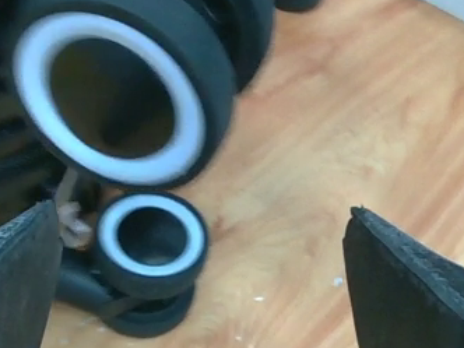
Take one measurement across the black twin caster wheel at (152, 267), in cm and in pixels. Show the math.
Actual span ≈ 4.9 cm
Edges: (94, 238), (194, 288)
Span in pixels = √((194 - 94)² + (288 - 238)²) = 112 px
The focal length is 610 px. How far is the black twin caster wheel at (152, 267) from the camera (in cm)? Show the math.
Depth = focal length · actual span / span in pixels = 610 · 4.9 / 112 = 26.7 cm
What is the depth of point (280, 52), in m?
0.444
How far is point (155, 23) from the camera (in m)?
0.122
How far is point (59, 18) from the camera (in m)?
0.126
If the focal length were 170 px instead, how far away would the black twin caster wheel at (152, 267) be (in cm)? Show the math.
Depth = focal length · actual span / span in pixels = 170 · 4.9 / 112 = 7.4 cm
